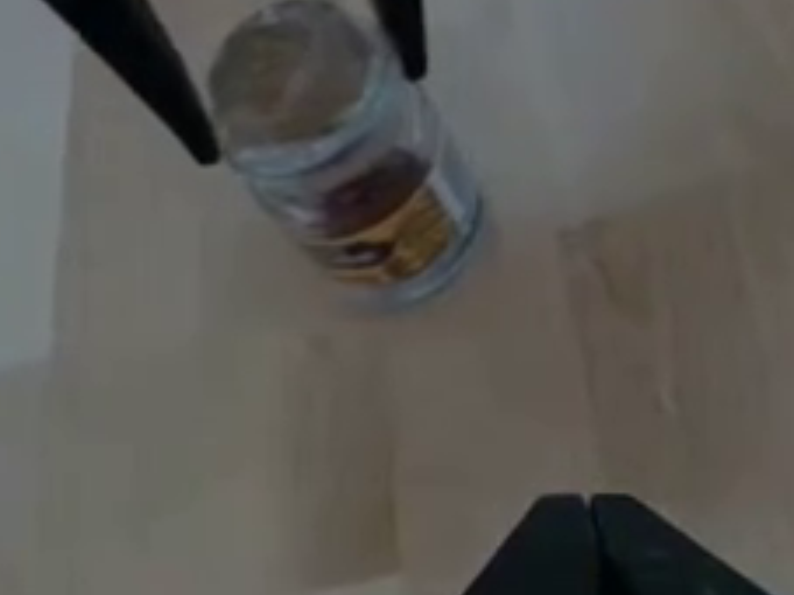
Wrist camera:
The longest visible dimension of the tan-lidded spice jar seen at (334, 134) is 69 mm.
